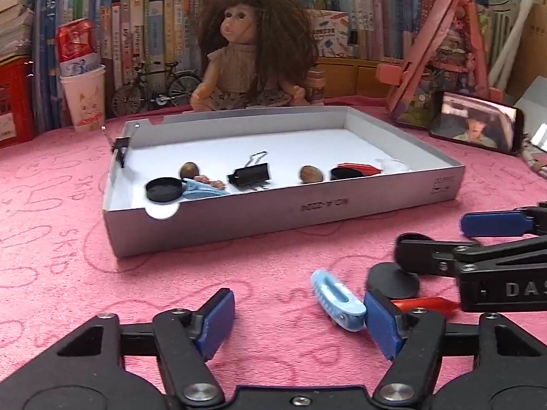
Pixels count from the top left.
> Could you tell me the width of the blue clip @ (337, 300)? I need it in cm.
1.6 centimetres, roughly.
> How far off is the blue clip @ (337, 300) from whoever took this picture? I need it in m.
About 0.162 metres from the camera.
